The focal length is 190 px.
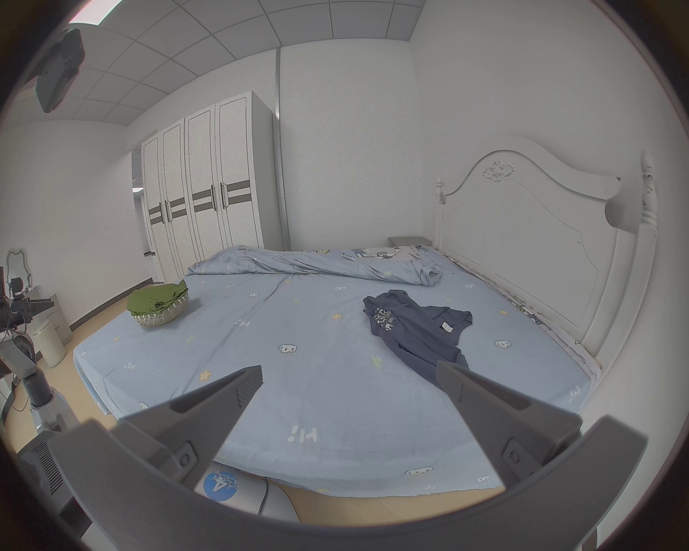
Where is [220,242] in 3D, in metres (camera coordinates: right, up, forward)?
(-1.220, 0.334, 1.608)

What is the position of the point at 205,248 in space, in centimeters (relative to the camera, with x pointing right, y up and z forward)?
(-142.7, 29.1, 163.1)

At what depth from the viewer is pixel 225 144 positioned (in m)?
1.275

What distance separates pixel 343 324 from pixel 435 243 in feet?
4.173

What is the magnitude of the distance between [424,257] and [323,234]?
4.103 ft

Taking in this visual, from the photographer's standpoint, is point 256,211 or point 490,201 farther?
point 256,211

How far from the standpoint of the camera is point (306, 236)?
209.6 cm

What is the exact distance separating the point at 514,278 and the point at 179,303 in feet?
4.736

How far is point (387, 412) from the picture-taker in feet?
0.993

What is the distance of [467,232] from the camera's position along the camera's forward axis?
3.333ft

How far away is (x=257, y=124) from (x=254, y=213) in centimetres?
84.9

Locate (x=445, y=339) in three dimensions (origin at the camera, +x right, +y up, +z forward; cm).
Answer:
(26.6, -16.4, 43.8)

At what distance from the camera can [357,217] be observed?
199.1cm

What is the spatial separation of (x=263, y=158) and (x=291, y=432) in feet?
6.503

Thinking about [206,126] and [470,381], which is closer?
[470,381]

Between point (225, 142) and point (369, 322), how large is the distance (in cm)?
189.3

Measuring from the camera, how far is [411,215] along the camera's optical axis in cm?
194.6

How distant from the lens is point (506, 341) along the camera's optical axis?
1.395 feet

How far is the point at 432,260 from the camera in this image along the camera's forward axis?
1.139 metres

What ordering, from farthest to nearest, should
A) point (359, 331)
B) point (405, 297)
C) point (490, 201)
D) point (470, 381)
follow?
point (490, 201)
point (405, 297)
point (359, 331)
point (470, 381)

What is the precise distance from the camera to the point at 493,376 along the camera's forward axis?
1.094 ft

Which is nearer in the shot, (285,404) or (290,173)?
(285,404)

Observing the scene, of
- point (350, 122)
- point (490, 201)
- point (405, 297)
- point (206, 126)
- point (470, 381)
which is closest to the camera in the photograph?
point (470, 381)
